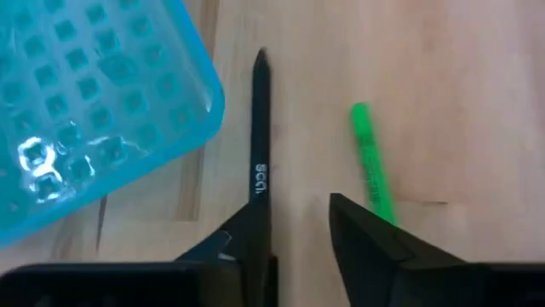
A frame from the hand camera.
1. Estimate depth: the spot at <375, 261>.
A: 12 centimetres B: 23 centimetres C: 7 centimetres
C
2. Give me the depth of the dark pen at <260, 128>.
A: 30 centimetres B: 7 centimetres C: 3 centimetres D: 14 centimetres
D
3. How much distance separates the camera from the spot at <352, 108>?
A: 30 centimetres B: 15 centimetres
B
